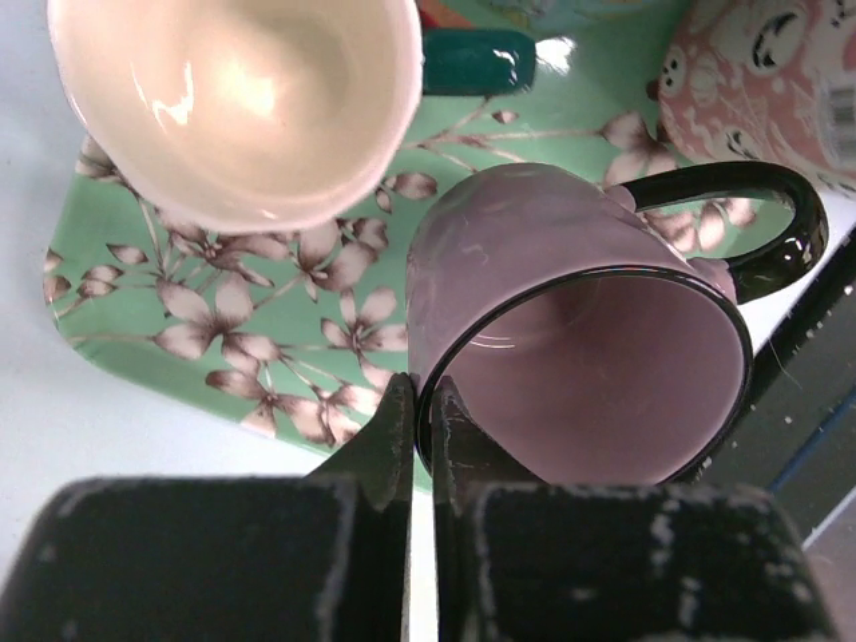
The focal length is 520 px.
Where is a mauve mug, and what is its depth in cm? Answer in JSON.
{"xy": [593, 348], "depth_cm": 18.6}
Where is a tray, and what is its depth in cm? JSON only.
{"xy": [274, 333], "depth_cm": 26.9}
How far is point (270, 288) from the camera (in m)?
0.259
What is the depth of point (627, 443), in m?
0.163
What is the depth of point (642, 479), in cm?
15.4
